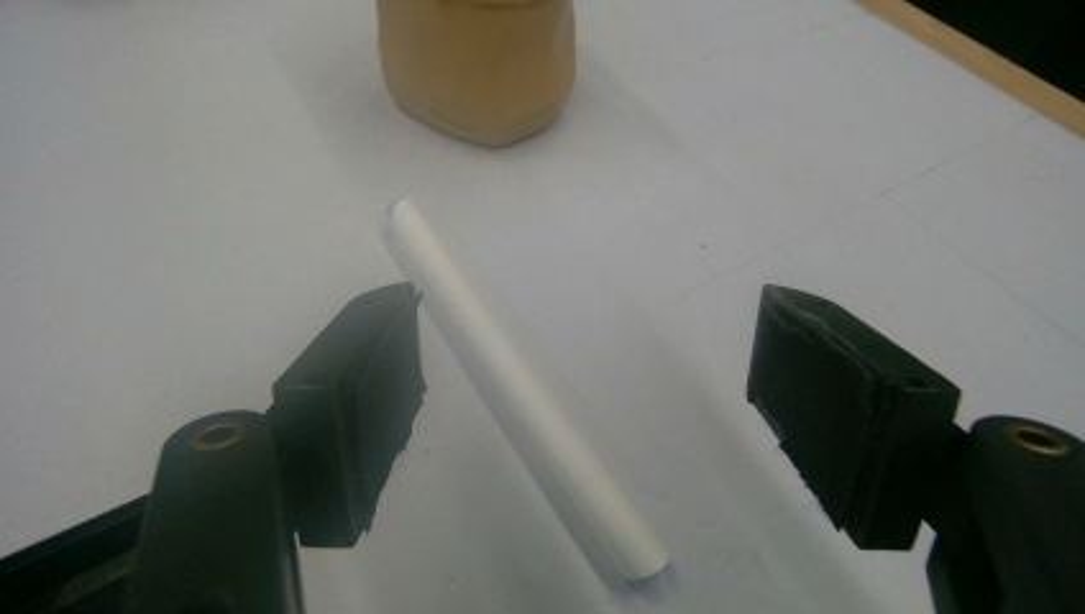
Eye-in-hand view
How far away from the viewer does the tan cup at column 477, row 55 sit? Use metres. The depth is 0.203 metres.
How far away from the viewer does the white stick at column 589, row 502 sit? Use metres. The depth is 0.143 metres.
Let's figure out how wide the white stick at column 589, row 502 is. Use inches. Just about 0.7 inches.
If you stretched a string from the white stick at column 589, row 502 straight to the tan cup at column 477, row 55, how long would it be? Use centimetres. It's about 15.9 centimetres.
